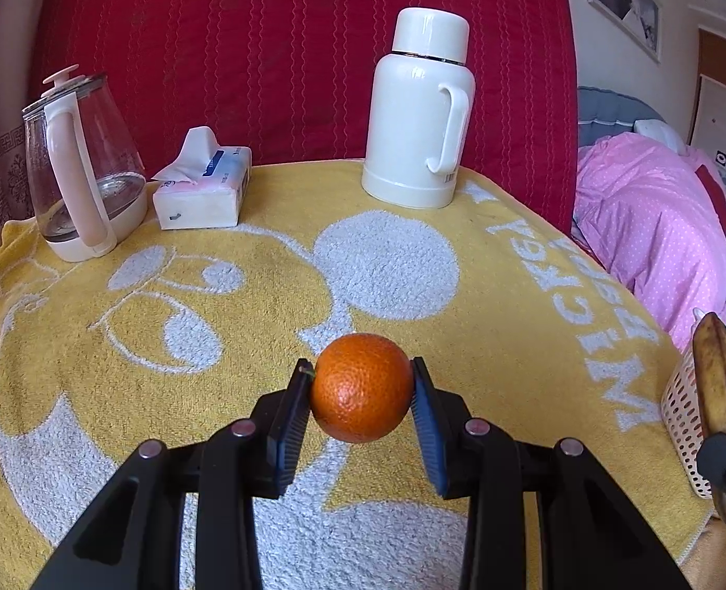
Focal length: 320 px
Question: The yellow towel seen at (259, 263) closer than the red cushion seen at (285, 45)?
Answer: yep

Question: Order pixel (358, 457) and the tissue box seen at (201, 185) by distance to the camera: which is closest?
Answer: pixel (358, 457)

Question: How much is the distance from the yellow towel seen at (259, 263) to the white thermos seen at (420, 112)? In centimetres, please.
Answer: 22.5 centimetres

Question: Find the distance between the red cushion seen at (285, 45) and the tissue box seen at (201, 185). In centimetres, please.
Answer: 53.2 centimetres

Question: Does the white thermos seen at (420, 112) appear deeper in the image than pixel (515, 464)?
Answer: yep

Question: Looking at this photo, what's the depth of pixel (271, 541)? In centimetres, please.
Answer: 11.6 centimetres

